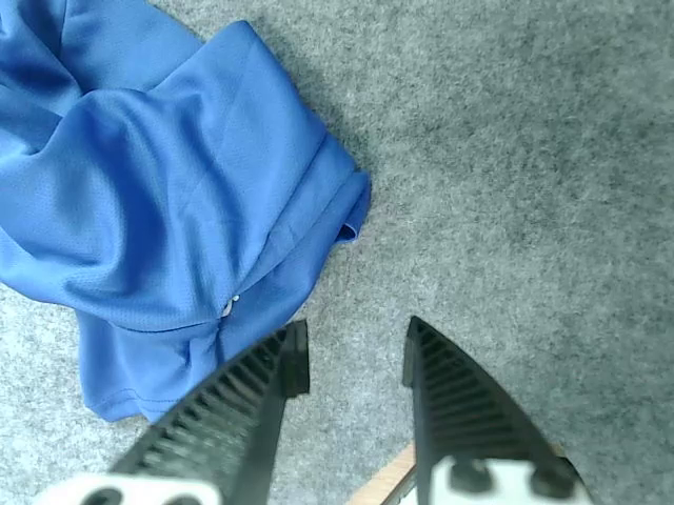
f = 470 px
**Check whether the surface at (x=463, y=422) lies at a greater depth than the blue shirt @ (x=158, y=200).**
No

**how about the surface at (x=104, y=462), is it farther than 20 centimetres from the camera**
Yes

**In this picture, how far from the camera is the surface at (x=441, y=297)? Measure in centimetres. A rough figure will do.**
23 centimetres

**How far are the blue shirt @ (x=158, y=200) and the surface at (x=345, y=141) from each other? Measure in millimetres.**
89 millimetres

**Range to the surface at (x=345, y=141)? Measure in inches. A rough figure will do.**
9 inches

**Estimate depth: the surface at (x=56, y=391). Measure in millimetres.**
269 millimetres

